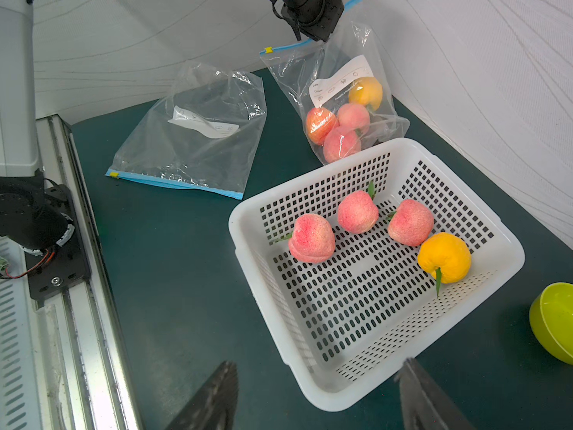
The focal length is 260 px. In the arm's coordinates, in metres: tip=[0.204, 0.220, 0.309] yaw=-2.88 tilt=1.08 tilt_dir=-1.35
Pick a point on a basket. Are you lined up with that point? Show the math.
Basket: at (327, 396)
Spot straight below the gripper: (296, 409)
Error right in the image ≈ 0.028 m
Error up in the image ≈ 0.007 m
Image right, in the arm's axes = (cos(yaw), sin(yaw)) = (cos(-2.88), sin(-2.88)) = (-0.966, -0.259)
Image up, in the arm's axes = (-sin(yaw), cos(yaw)) = (0.259, -0.966)
Move = error right * image right + error up * image up = 0.028 * (-0.966, -0.259) + 0.007 * (0.259, -0.966) = (-0.025, -0.014) m
Goal = tip + move = (0.204, 0.220) + (-0.025, -0.014) = (0.179, 0.206) m
Length of the move = sqrt((-0.025)^2 + (-0.014)^2) = 0.029 m
Lined up (within 0.02 m)? 0.029 >= 0.02, so no
